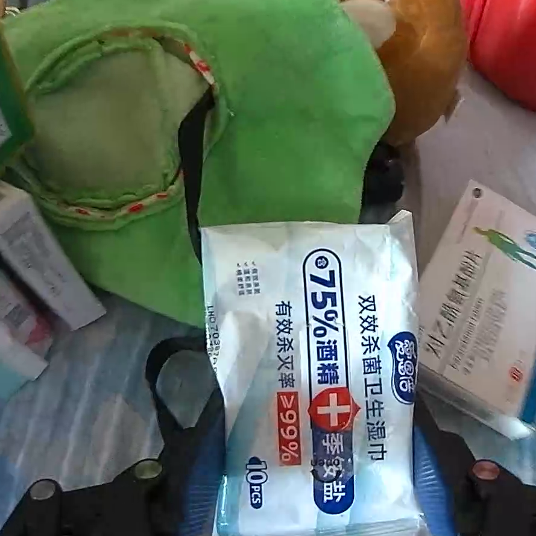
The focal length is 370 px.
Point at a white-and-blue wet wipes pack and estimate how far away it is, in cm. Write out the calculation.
Location: (315, 378)
Edges: (221, 391), (415, 385)
Apparent size = sqrt((415 - 221)^2 + (391 - 385)^2) = 194 px
True size ≈ 5.7 cm
Distance from the camera = focal length * true size / apparent size = 370 * 5.7 / 194 = 10.9 cm
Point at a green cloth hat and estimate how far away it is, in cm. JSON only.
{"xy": [198, 90], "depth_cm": 11.7}
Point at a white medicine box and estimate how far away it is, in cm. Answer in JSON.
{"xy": [488, 318], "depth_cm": 14.3}
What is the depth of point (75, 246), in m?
0.123
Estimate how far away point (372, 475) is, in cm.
10.3
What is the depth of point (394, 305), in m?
0.109
